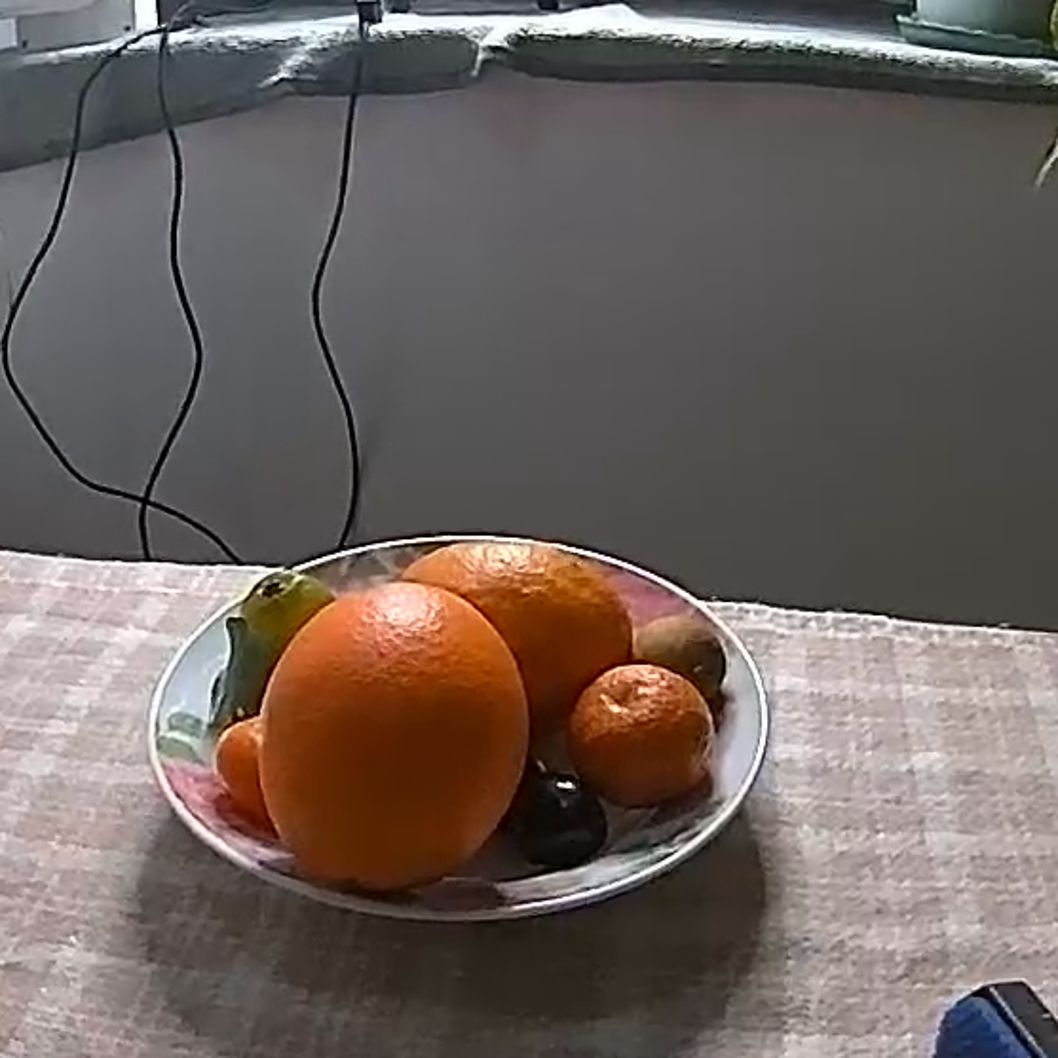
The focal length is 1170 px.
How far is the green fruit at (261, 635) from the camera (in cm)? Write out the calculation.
Actual size ≈ 5.0 cm
Endpoints: (211, 714), (301, 575)
Apparent size = √((301 - 211)² + (714 - 575)²) = 166 px
Distance from the camera = focal length × actual size / apparent size = 1170 × 5.0 / 166 = 35.2 cm
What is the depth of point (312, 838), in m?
0.264
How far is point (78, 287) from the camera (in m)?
0.694
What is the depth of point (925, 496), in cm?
69.2
